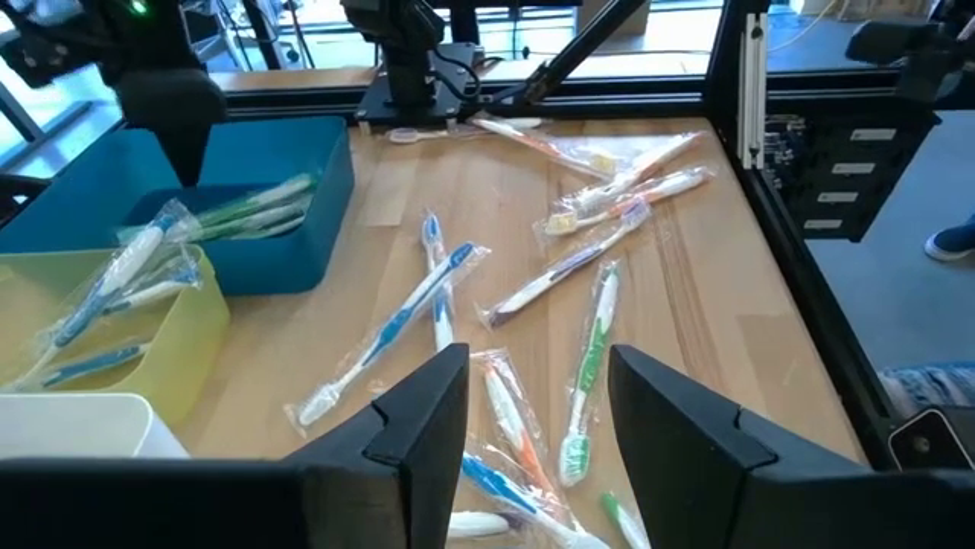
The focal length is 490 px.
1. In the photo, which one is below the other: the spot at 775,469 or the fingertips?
the spot at 775,469
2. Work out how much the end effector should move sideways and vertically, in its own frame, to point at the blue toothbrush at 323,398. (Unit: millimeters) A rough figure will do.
126 millimeters left, 136 millimeters down
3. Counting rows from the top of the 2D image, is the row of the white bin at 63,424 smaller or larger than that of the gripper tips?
larger
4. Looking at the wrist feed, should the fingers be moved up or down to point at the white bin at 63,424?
down
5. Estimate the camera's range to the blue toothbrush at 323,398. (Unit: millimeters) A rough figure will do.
336 millimeters
